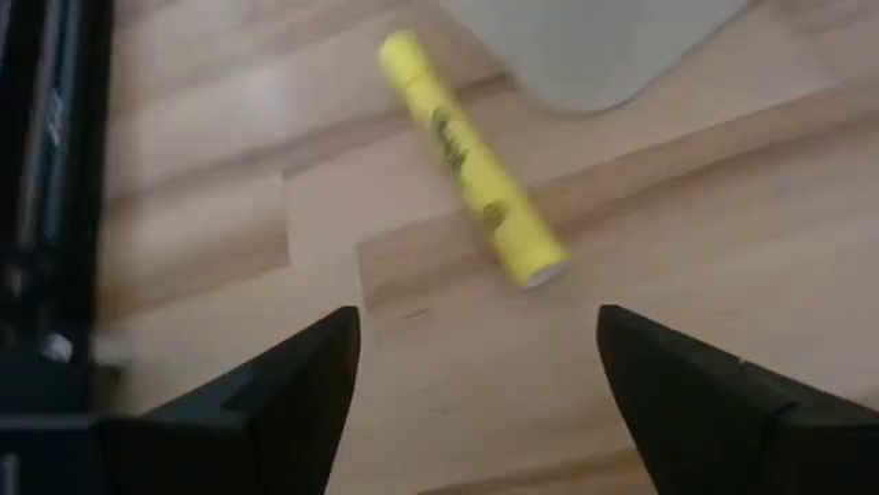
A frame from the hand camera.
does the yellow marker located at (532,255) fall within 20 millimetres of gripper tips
no

